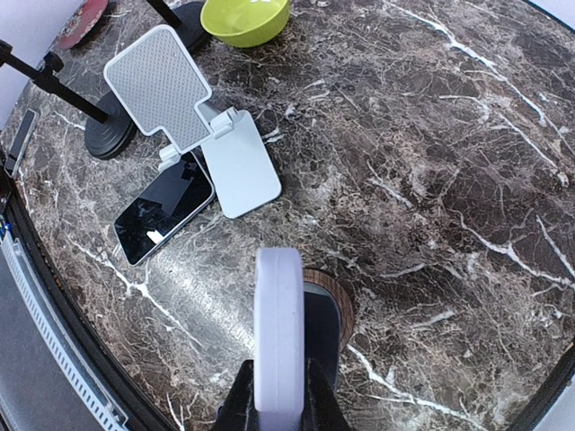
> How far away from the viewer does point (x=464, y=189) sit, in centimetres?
25.3 cm
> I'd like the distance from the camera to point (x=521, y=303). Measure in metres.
0.220 m
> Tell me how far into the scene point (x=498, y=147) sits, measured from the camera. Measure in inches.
9.7 in
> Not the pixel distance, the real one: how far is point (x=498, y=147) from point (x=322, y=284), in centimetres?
22.1 cm
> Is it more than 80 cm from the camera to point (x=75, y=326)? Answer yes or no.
No
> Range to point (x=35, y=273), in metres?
0.417 m
